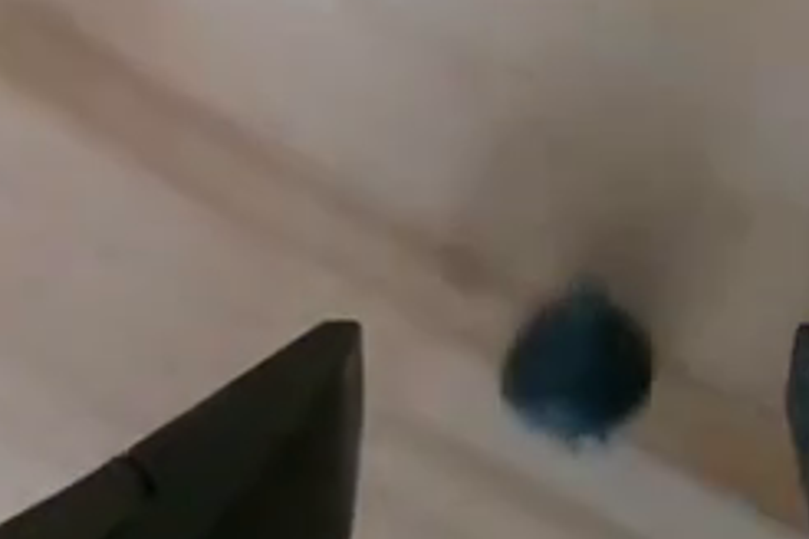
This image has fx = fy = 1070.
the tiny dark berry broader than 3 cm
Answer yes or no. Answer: no
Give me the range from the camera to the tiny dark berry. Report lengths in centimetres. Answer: 10.8
